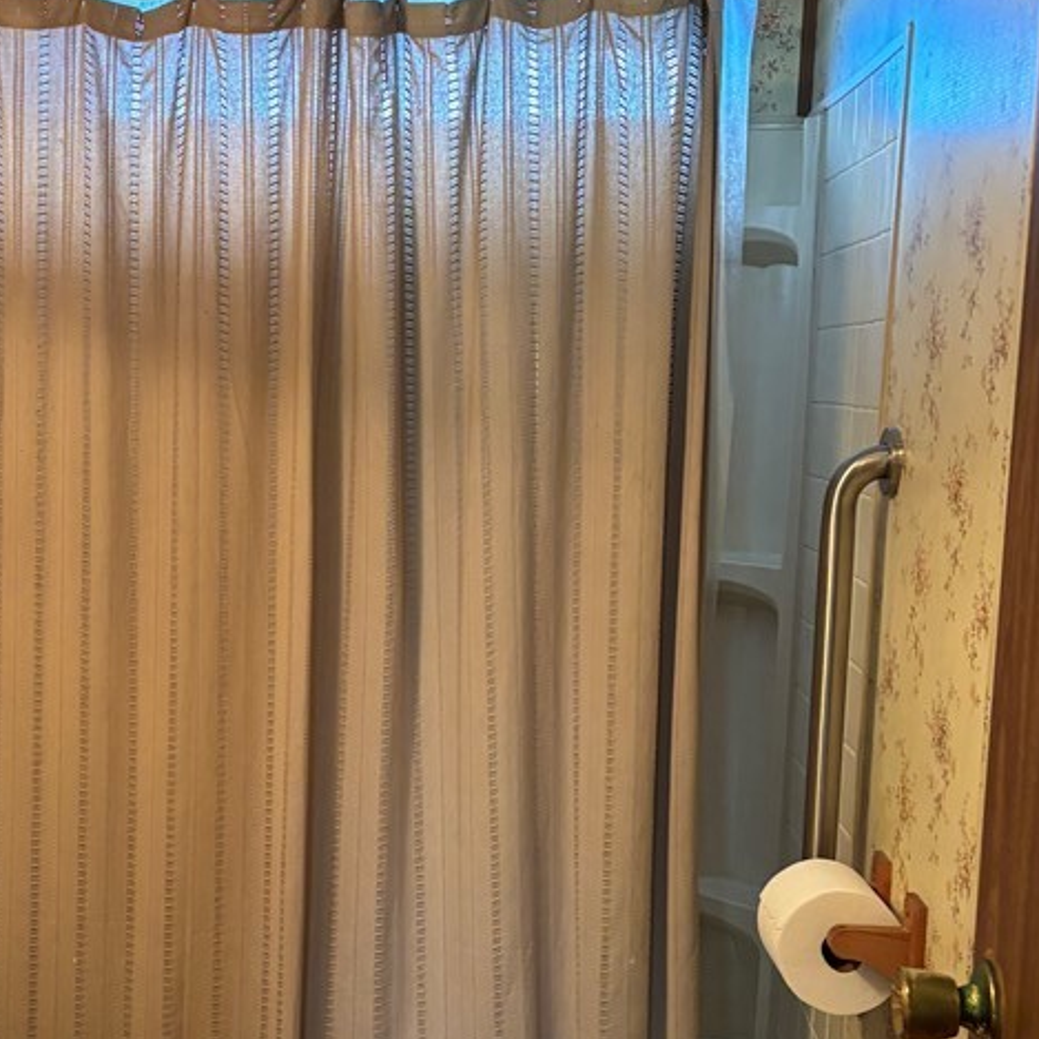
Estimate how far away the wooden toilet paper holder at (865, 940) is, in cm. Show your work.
Edge pixels: (878, 853), (878, 975)
Real span ~ 12.8 cm
Span in the image = 975 - 853 = 122 px
Focal length ~ 1700 px
Depth = focal length * real span / span in the image = 1700 * 12.8 / 122 = 178.4 cm
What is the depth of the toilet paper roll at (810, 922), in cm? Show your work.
Edge pixels: (826, 859), (826, 1016)
Real span ~ 16.5 cm
Span in the image = 1016 - 859 = 157 px
Depth = focal length * real span / span in the image = 1700 * 16.5 / 157 = 178.7 cm
